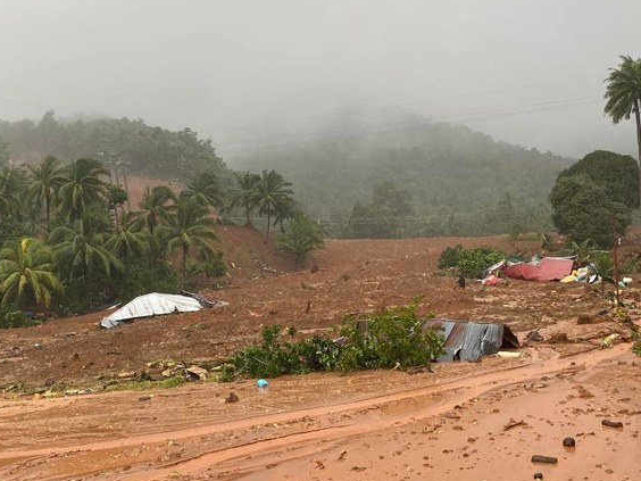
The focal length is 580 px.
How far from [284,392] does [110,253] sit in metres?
26.2

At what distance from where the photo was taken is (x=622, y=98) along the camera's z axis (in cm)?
3967

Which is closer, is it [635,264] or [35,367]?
[35,367]

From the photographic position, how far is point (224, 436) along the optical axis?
9.44 meters

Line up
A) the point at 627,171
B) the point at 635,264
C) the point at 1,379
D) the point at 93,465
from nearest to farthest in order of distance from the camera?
1. the point at 93,465
2. the point at 1,379
3. the point at 635,264
4. the point at 627,171

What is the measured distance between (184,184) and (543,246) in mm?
50944

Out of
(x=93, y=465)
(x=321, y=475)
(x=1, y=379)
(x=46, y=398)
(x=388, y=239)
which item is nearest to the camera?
(x=321, y=475)

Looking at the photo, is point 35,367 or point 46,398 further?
point 35,367

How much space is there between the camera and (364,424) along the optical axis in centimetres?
947

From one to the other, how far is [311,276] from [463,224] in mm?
42599

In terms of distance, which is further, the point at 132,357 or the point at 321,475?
the point at 132,357

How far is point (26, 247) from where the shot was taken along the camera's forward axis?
32.9 metres

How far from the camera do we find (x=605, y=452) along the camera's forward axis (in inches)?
288

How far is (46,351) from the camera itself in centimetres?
2132

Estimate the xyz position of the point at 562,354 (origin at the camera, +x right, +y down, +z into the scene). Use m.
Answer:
(5.77, 2.72, 13.92)

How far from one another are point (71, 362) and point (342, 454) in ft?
45.2

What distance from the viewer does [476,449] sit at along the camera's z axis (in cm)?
775

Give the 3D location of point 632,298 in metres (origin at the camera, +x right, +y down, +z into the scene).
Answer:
(12.39, 2.30, 23.14)

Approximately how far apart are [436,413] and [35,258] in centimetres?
2954

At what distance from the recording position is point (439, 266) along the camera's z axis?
3997cm

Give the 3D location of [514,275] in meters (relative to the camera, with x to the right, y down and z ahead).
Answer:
(11.02, 2.01, 33.04)

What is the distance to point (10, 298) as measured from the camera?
31940 millimetres

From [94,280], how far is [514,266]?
2583 cm
